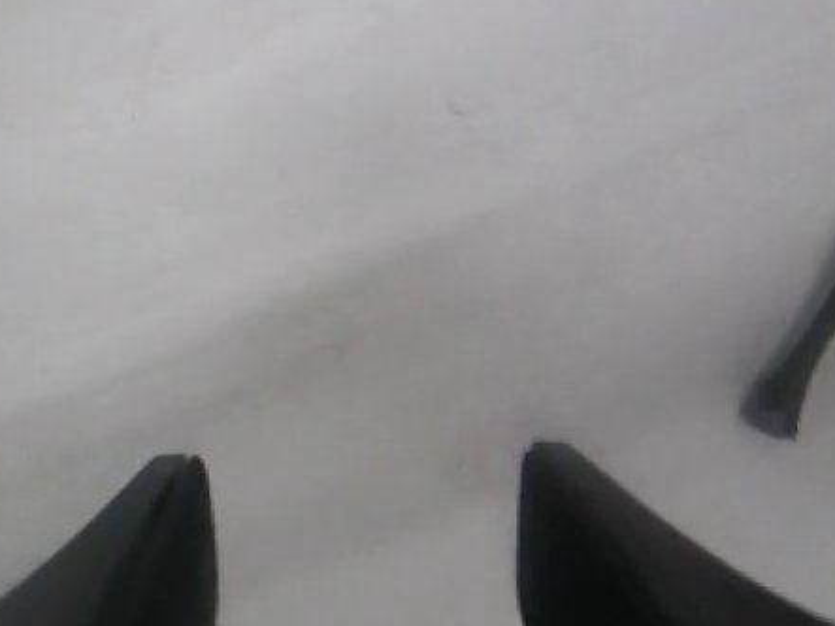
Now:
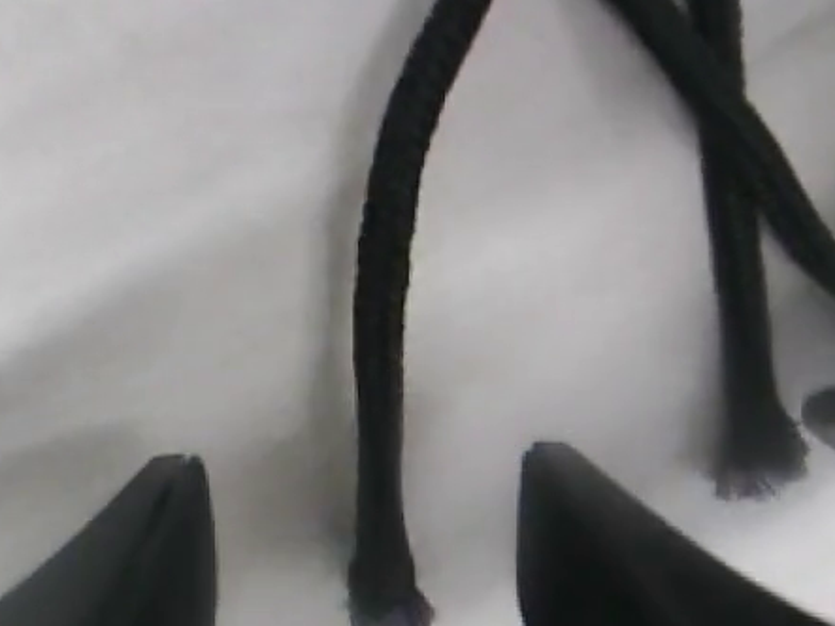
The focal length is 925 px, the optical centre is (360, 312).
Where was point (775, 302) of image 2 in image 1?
out of view
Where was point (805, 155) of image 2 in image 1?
out of view
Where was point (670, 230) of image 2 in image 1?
out of view
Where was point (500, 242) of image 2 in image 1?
out of view
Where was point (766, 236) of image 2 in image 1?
out of view
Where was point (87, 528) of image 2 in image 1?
on the gripper
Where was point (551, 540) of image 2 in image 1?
on the gripper
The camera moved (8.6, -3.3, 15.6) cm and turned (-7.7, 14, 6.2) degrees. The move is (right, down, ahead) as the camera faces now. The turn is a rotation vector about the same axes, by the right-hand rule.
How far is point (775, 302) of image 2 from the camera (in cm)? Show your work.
Same point in image 1: out of view, so can't triangulate
Depth ~ 15.9 cm
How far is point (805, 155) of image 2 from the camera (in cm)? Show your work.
Same point in image 1: out of view, so can't triangulate
Depth ~ 15.1 cm
